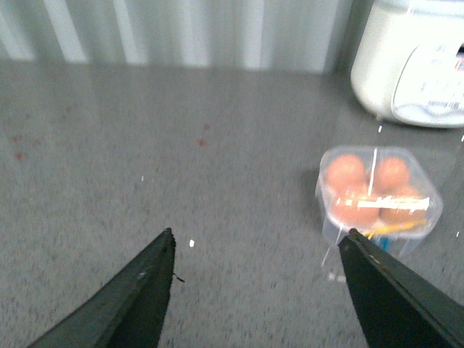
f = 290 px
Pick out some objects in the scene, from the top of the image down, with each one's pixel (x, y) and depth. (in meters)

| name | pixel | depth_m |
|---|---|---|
| white rice cooker | [408, 67] | 0.417 |
| orange round fruit | [344, 171] | 0.293 |
| orange round fruit | [391, 173] | 0.296 |
| clear plastic container | [384, 193] | 0.276 |
| orange round fruit | [351, 207] | 0.263 |
| orange round fruit | [388, 215] | 0.267 |

